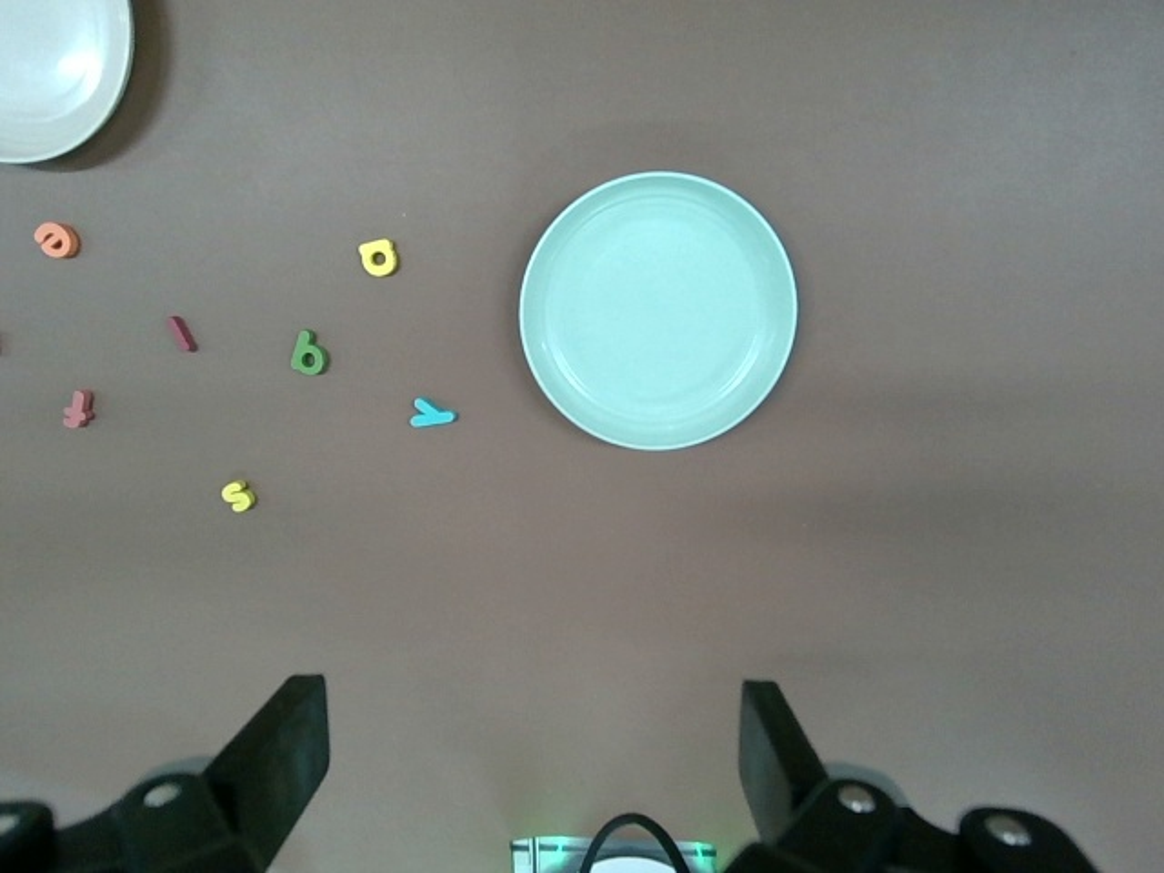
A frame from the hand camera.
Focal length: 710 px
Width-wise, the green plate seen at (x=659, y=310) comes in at 20 cm.
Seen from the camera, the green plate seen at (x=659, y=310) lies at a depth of 53 cm.
